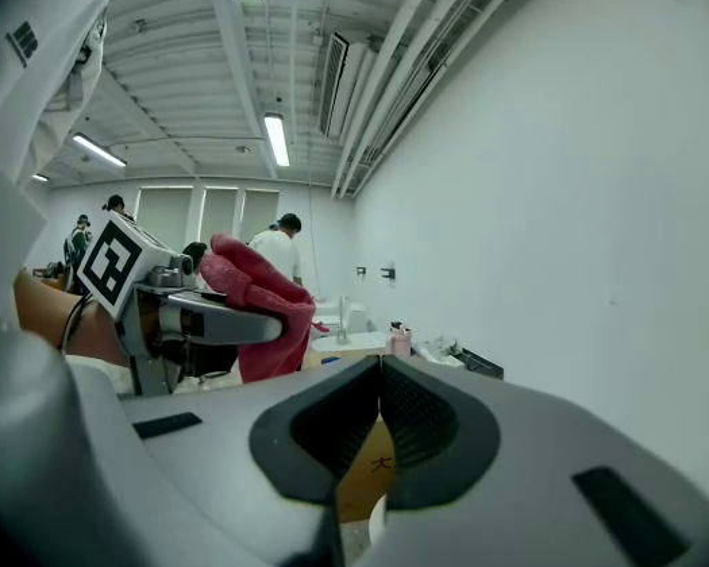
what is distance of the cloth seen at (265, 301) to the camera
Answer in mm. Around 168 millimetres.
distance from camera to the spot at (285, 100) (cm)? About 176.0 centimetres.
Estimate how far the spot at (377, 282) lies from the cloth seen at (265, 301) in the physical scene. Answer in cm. 235.5 centimetres or so.
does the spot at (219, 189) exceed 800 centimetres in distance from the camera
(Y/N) N
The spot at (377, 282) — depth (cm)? I'd say 249.6 centimetres.
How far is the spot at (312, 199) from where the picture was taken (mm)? The depth is 3994 millimetres.
